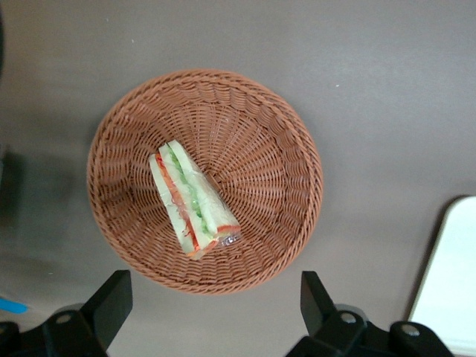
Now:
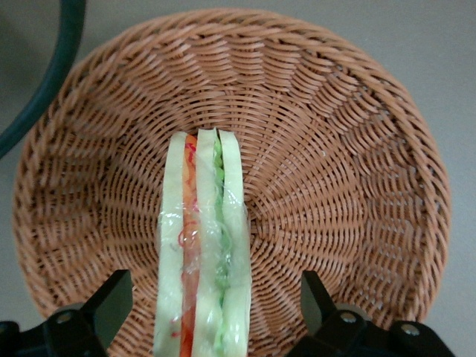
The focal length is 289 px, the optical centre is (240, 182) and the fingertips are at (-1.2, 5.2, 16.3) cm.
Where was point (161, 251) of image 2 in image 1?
[166, 209]
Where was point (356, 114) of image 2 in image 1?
[254, 107]
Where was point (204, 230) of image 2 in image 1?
[180, 191]
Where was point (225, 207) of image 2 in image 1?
[186, 176]
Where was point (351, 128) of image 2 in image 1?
[257, 114]
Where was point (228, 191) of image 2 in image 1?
[184, 168]
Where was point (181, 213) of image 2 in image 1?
[168, 190]
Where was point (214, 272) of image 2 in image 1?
[191, 205]
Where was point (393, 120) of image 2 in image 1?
[269, 107]
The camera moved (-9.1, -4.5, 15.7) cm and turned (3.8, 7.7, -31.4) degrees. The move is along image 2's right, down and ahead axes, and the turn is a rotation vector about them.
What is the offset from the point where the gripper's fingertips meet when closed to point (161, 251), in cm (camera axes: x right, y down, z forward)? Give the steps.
In image 1: (166, 209)
Lens distortion: small
With the camera's turn undone = (166, 209) rotated by (-3.8, -7.7, 31.4) degrees = (116, 174)
Shift in y = 174 − 251 = -77 px
Pixels from centre = 174 − 182 = -8 px
Depth = (focal length × move down − pixels from centre × move ahead) ÷ shift = (289 × (-4.5) − (-8) × 15.7) ÷ (-77) = (-1300.5 − (-125.6)) ÷ (-77) = -1174.9 ÷ (-77) = 15.3 cm
Right of the camera = (x − centre x) × depth ÷ focal length = (161 − 240) × 15.3 ÷ 289 = -4.2 cm
Down from the camera = (y − centre y) × depth ÷ focal length = (251 − 182) × 15.3 ÷ 289 = 3.7 cm
From the fingertips = (right, down, depth) − fingertips = (-4.2, 3.7, 15.3) − (-1.2, 5.2, 16.3) = (-3.0, -1.5, -1.0) cm
Between the fingers? maybe
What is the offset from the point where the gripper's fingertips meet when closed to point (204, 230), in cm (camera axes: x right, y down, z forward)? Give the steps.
In image 1: (180, 191)
Lens distortion: small
With the camera's turn undone = (180, 191) rotated by (-3.8, -7.7, 31.4) degrees = (139, 165)
Shift in x = 139 − 204 = -65 px
Pixels from centre = 139 − 240 = -101 px
Depth = (focal length × move right − pixels from centre × move ahead) ÷ shift = (289 × (-9.1) − (-101) × 15.7) ÷ (-65) = (-2629.9 − (-1585.7)) ÷ (-65) = -1044.2 ÷ (-65) = 16.1 cm
Right of the camera = (x − centre x) × depth ÷ focal length = (204 − 240) × 16.1 ÷ 289 = -2.0 cm
Down from the camera = (y − centre y) × depth ÷ focal length = (230 − 182) × 16.1 ÷ 289 = 2.7 cm
From the fingertips = (right, down, depth) − fingertips = (-2.0, 2.7, 16.1) − (-1.2, 5.2, 16.3) = (-0.8, -2.5, -0.2) cm
Between the fingers? no
